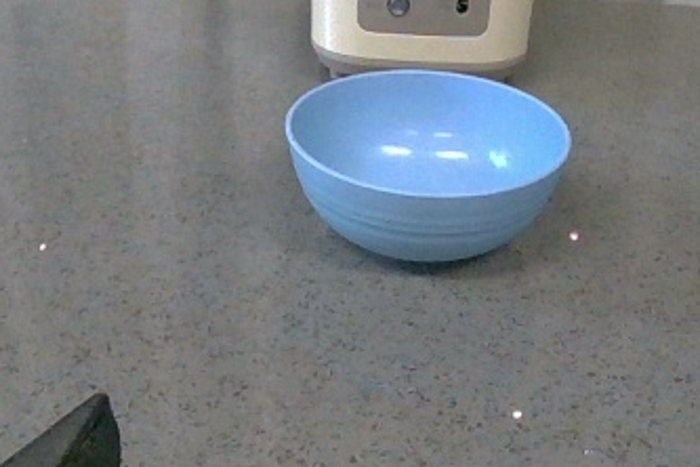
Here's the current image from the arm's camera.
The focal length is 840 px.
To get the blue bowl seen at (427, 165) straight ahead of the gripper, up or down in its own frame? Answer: down
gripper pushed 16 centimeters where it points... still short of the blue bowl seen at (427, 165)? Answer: yes
